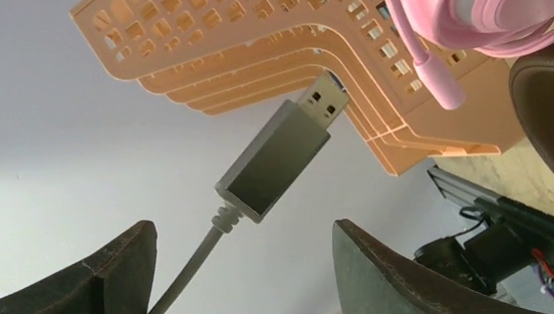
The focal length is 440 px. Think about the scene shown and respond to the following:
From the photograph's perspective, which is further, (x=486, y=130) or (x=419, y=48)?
(x=486, y=130)

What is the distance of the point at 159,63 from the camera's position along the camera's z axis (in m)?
0.39

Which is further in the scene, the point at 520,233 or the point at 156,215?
the point at 156,215

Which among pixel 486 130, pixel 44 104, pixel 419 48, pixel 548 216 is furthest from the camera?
pixel 44 104

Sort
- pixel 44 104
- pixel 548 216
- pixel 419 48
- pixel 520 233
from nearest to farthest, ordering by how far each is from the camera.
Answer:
pixel 419 48
pixel 548 216
pixel 520 233
pixel 44 104

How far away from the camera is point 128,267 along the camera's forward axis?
4.28 inches

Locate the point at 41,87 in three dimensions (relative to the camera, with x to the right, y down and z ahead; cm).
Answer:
(-46.1, -13.5, 82.8)

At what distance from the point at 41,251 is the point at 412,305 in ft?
3.15

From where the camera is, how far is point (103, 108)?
83.4cm

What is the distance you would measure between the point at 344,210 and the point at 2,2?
2.521ft

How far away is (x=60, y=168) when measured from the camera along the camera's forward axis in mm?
847

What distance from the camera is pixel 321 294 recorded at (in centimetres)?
87.9

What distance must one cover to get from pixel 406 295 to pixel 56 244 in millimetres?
933

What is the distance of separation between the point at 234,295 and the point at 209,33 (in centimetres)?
63.1

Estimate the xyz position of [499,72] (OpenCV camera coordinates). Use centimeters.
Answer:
(17.5, -6.6, 35.9)

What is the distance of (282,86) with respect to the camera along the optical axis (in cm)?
67.0

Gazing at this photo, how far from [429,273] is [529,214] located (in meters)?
0.48

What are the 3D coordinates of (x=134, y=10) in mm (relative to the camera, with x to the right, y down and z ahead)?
(-127, -130, 388)

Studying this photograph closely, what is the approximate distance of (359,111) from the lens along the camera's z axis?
23.70 inches

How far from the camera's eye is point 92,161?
0.84 metres

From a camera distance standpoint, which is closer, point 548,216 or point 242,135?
point 548,216

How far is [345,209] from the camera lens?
33.77 inches

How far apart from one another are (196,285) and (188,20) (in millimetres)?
623
